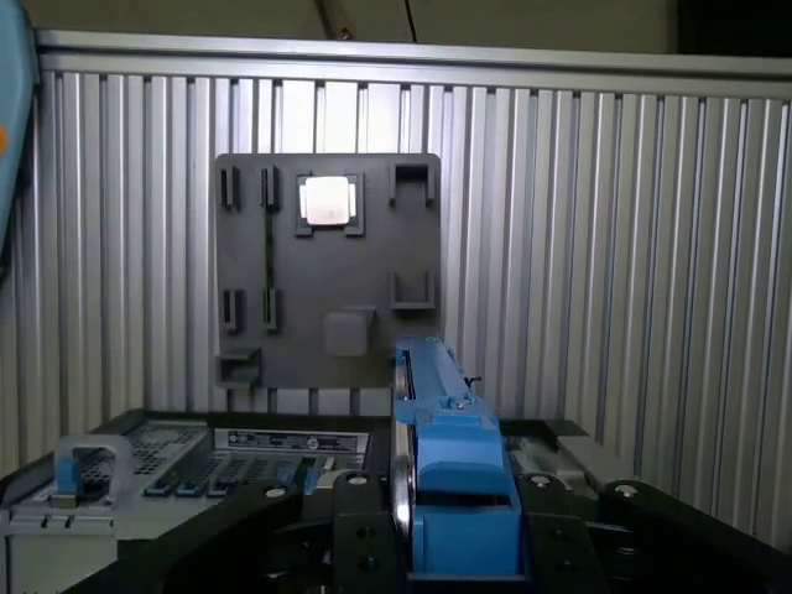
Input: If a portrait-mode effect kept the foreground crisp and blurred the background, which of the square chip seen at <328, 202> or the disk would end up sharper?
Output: The disk
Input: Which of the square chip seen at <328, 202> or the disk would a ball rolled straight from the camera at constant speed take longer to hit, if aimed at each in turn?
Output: The square chip
